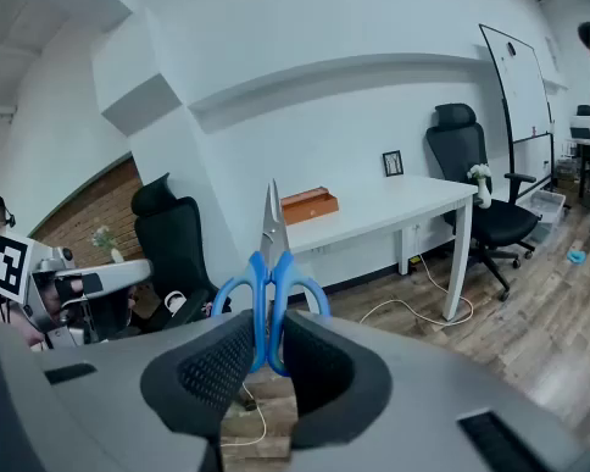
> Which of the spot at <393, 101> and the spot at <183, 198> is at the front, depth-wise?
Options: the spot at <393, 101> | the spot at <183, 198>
the spot at <183, 198>
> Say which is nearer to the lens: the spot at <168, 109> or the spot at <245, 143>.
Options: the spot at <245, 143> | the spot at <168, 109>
the spot at <168, 109>
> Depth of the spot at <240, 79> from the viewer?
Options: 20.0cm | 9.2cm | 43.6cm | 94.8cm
94.8cm
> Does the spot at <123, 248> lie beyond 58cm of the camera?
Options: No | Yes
Yes
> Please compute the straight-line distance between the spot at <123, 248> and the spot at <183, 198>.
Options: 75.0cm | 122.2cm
122.2cm
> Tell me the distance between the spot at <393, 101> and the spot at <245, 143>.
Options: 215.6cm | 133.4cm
133.4cm
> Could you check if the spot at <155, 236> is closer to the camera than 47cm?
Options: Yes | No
No
